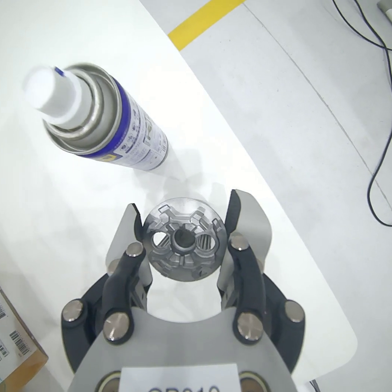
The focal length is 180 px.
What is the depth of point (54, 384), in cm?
23.3
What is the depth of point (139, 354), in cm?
5.4
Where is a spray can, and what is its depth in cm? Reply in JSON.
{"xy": [108, 119], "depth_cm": 7.9}
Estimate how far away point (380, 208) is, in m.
0.686
